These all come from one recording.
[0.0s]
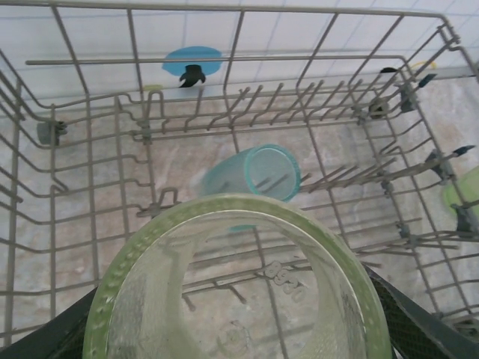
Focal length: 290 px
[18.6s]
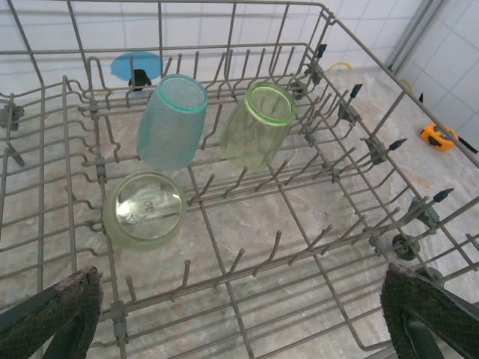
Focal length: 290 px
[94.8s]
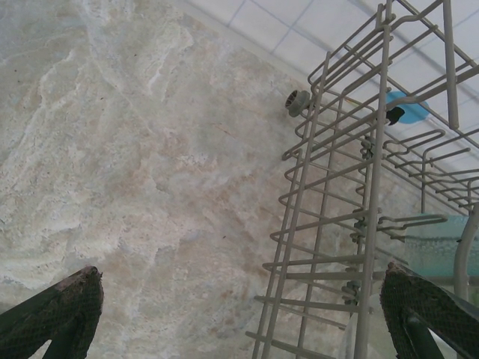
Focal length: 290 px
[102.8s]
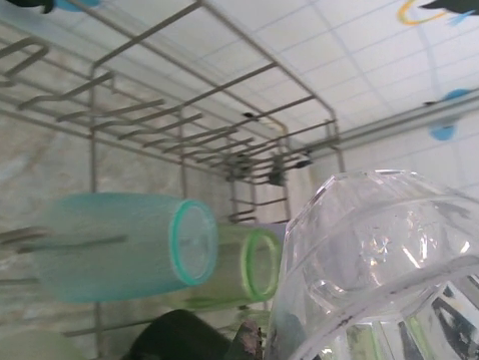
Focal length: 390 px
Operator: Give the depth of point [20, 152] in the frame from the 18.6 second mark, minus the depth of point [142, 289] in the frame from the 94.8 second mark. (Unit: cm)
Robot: 11.2
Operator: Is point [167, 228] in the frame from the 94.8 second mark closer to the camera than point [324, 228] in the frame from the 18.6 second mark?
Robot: Yes
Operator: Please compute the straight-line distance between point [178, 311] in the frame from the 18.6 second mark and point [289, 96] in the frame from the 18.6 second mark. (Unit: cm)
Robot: 27.9
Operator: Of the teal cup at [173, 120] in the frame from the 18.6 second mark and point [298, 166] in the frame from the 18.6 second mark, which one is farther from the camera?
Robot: point [298, 166] in the frame from the 18.6 second mark
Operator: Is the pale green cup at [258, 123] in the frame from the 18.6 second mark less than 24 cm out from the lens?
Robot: No
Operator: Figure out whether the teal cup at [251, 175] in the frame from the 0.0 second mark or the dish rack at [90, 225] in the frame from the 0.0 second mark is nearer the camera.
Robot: teal cup
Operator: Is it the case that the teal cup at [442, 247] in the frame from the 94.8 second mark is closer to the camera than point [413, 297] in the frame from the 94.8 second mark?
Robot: No
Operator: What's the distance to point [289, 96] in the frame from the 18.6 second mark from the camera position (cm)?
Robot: 36.0
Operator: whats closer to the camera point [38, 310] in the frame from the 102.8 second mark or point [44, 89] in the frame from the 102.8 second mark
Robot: point [38, 310] in the frame from the 102.8 second mark
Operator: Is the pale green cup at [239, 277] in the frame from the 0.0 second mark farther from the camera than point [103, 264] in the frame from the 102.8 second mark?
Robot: Yes
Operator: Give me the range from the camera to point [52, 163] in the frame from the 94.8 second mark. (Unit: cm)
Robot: 25.1
